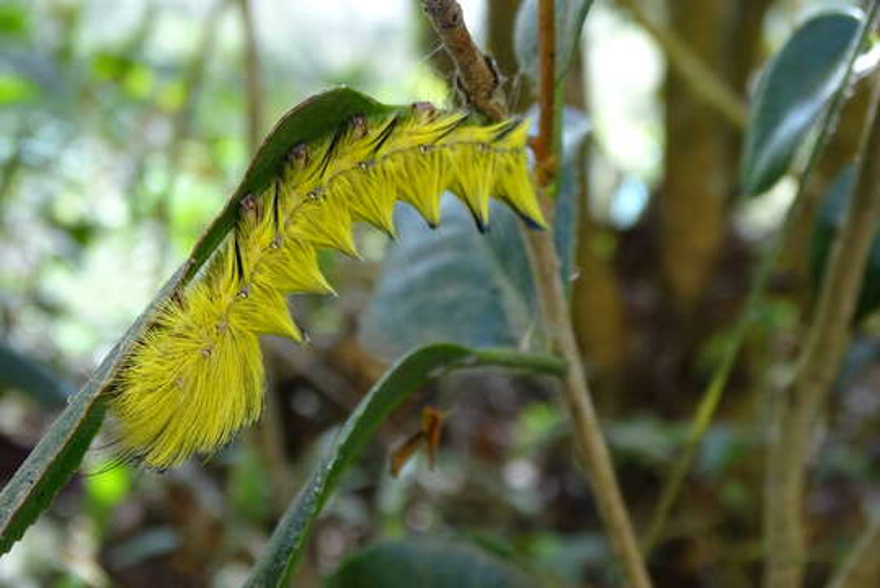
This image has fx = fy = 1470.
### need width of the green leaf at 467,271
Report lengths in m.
0.023 metres or so.

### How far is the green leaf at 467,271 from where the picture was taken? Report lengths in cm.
Close to 19.1 centimetres.

